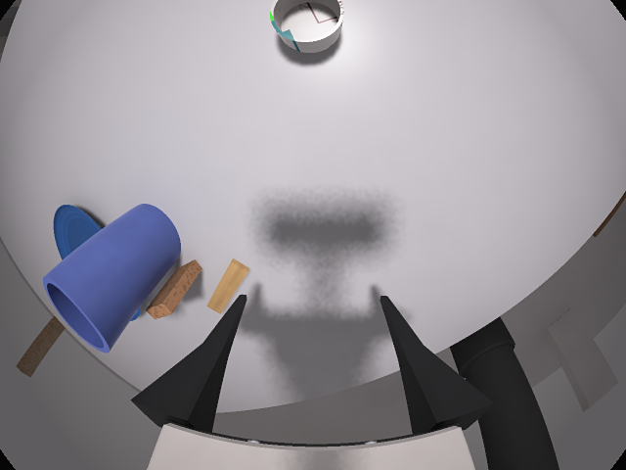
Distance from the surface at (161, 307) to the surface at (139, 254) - 4.2 centimeters
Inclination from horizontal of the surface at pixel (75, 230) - 0 degrees
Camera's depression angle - 61 degrees
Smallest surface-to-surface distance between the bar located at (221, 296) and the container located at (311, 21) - 15.7 centimeters
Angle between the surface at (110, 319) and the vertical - 0 degrees
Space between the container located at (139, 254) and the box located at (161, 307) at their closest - 0.6 centimeters
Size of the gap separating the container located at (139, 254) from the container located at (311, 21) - 15.5 centimeters
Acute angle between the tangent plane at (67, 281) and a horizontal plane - 90 degrees
